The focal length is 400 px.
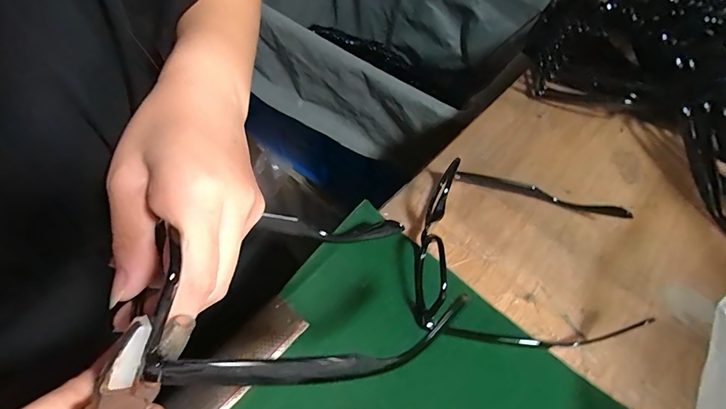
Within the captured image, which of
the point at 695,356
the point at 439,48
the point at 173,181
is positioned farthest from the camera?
the point at 439,48

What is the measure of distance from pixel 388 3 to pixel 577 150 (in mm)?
714

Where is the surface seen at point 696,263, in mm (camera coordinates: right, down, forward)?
(281, 50, 338)

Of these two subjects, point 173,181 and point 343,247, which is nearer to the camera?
point 173,181

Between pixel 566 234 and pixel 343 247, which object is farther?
pixel 566 234

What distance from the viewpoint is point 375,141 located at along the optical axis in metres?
0.644

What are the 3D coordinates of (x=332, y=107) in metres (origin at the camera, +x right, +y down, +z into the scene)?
(-0.050, -0.158, 0.651)

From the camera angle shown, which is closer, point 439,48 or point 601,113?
point 601,113

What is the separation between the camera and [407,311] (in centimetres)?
29.2

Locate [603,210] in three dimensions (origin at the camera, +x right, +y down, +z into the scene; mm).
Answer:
(202, 5, 338)

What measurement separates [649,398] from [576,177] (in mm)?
190

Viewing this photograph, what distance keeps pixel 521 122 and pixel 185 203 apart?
0.366 m

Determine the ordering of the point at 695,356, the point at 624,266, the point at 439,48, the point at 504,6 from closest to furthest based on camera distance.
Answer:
1. the point at 695,356
2. the point at 624,266
3. the point at 504,6
4. the point at 439,48

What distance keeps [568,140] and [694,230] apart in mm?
132

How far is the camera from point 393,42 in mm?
1008

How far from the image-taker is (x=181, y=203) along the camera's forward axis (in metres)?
0.151

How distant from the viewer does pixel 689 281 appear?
0.330m

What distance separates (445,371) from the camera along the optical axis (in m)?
0.266

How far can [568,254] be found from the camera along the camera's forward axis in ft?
1.095

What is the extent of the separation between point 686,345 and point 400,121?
40.1cm

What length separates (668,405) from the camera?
27.1 cm

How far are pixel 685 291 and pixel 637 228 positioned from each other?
0.199ft

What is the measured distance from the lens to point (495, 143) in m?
0.399
